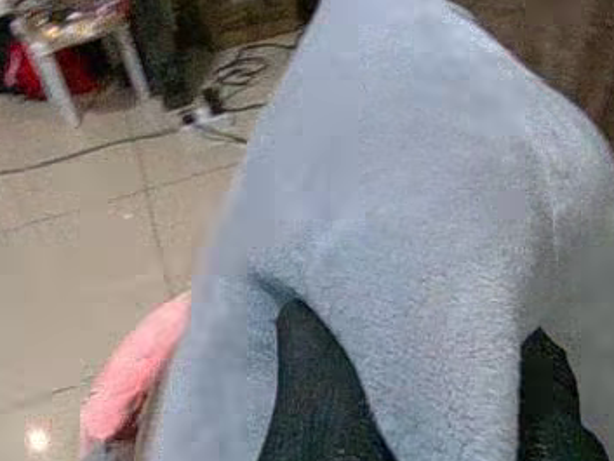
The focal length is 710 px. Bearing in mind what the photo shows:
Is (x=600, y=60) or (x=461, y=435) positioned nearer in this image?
(x=461, y=435)

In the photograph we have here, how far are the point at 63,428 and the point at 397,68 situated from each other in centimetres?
115.4

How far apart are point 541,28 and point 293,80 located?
582 millimetres

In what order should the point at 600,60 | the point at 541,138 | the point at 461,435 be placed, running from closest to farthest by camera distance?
the point at 461,435 < the point at 541,138 < the point at 600,60

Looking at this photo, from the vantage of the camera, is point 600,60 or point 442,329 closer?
point 442,329

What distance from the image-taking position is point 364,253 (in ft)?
0.246

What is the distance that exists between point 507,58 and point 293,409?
0.075 m

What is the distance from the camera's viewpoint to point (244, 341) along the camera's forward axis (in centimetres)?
10.6

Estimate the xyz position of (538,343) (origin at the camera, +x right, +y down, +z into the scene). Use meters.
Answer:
(0.023, 0.011, 0.069)

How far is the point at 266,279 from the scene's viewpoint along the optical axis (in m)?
0.094

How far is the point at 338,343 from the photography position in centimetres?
6.9

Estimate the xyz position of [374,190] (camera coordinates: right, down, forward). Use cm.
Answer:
(0.8, -0.5, 8.3)

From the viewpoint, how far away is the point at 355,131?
0.329 ft

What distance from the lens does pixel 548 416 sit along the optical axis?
61 millimetres

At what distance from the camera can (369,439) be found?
0.059 metres

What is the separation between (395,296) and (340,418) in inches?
0.53

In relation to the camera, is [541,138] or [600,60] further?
[600,60]

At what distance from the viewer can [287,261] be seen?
87mm

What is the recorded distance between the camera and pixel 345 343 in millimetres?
69

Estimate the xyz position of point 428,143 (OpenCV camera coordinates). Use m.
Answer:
(0.015, -0.011, 0.087)

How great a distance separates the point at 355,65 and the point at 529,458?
7.9 cm

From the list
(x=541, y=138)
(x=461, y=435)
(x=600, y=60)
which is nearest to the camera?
(x=461, y=435)

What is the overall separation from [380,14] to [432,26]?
0.54 inches
